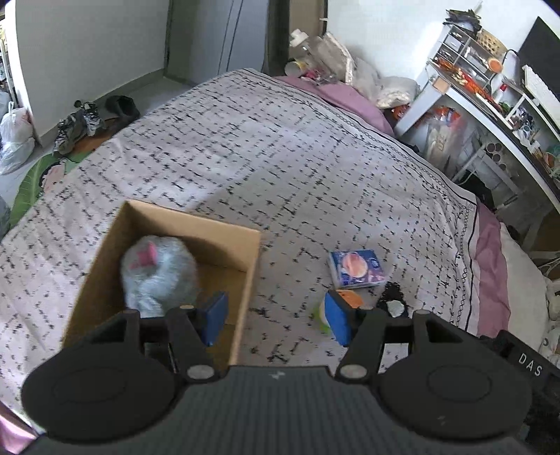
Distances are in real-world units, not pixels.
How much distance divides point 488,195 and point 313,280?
109.9 cm

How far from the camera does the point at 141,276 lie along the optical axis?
22.7 cm

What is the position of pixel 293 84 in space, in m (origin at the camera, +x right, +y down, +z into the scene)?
(0.044, -0.423, 0.654)

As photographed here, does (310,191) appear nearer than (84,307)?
No

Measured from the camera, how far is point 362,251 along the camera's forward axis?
358 millimetres

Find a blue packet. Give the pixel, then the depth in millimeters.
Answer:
(355, 267), 336 millimeters

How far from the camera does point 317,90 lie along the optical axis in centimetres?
67.3

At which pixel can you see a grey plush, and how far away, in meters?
(158, 277), 0.229 meters

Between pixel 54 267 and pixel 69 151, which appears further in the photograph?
pixel 69 151

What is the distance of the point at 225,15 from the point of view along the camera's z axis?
3.147 feet

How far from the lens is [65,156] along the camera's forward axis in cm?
86.1

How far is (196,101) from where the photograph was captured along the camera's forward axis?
0.496 metres

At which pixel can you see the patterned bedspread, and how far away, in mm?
[245, 157], 444 mm

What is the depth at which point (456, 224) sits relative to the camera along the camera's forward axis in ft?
1.647

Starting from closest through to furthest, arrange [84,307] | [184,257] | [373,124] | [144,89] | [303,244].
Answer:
[84,307]
[184,257]
[303,244]
[373,124]
[144,89]

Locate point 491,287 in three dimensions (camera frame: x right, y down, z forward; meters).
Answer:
(0.467, 0.117, 0.416)

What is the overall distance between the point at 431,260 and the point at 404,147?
0.330 meters

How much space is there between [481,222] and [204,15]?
1.534m

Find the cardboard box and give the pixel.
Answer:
(245, 266)

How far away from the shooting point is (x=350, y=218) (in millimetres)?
407

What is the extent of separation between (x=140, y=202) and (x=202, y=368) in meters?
0.228
